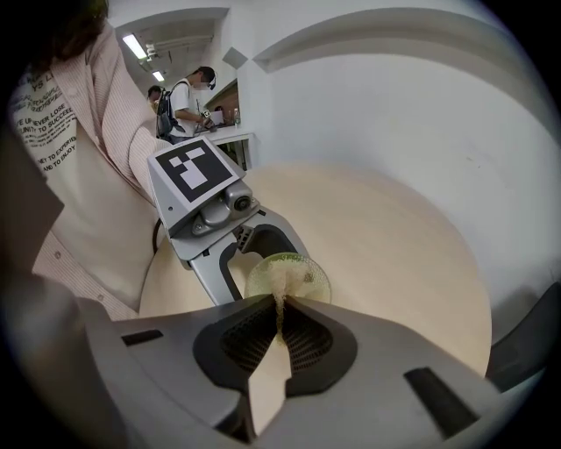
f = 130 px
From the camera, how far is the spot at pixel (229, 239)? Approx. 11.9 centimeters
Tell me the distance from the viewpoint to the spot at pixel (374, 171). Approx. 54.5 centimeters
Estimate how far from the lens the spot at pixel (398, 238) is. Approx. 27.0 centimeters
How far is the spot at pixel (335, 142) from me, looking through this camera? Approx. 65.8 centimeters
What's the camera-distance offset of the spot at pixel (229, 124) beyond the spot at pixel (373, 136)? Approx. 94.3 centimeters
